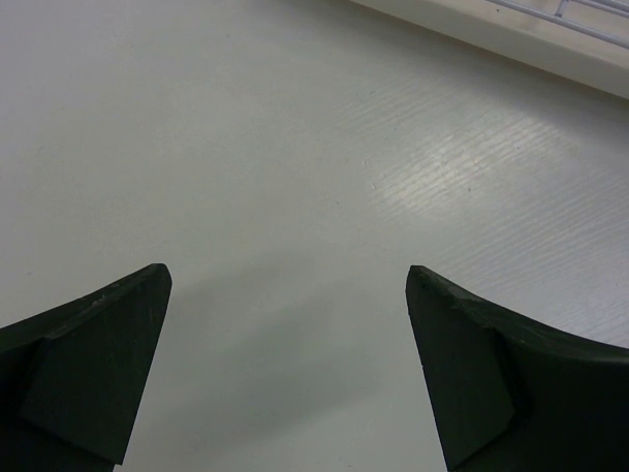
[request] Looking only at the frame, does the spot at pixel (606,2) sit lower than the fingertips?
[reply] no
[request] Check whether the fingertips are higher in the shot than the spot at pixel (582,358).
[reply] yes
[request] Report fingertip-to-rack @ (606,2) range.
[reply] 22.7 centimetres
